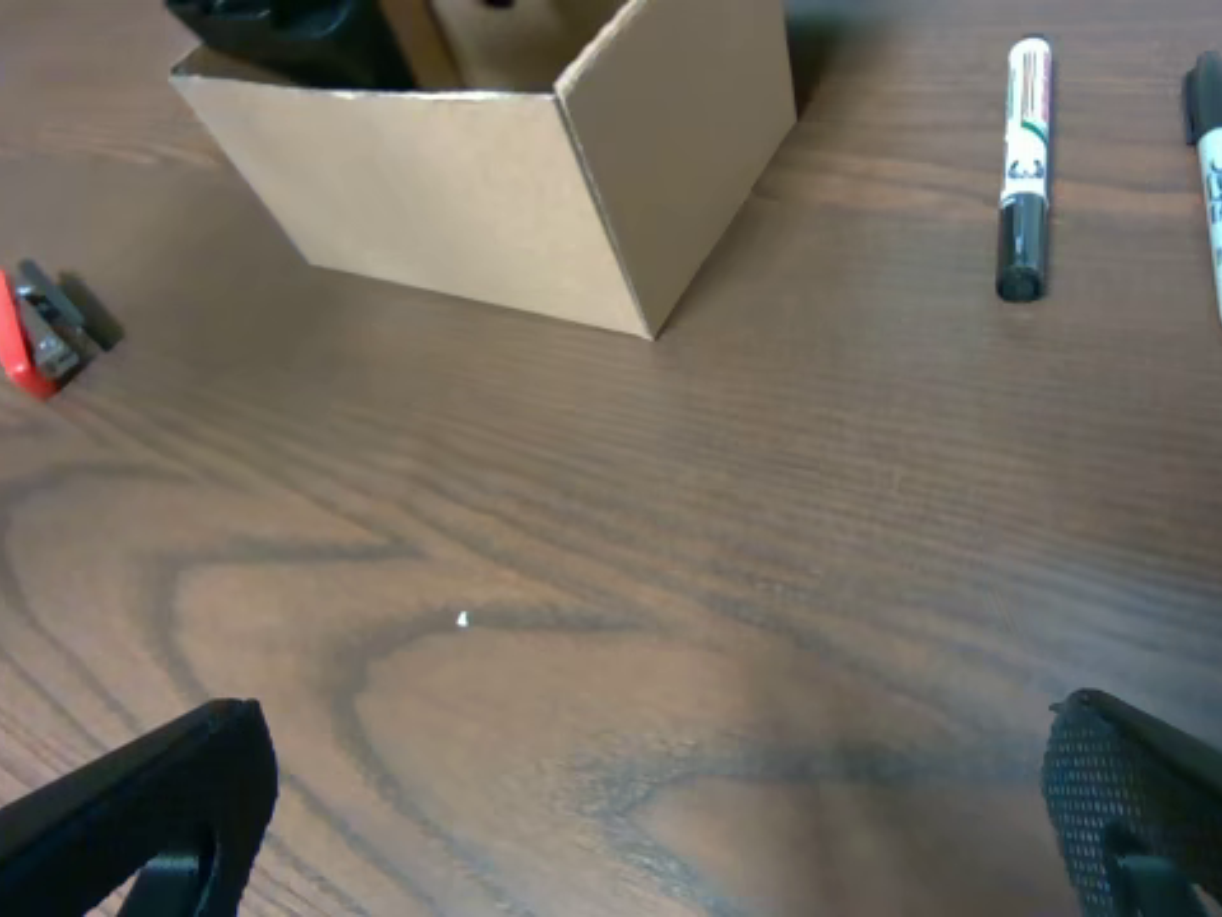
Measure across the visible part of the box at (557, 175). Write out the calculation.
Actual size ≈ 21.2 cm
Edges: (263, 200), (768, 158)
Size in pixels = √((768 − 263)² + (200 − 158)²) = 507 px
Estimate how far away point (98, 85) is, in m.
0.617
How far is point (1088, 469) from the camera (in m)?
0.224
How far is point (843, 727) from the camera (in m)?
0.202
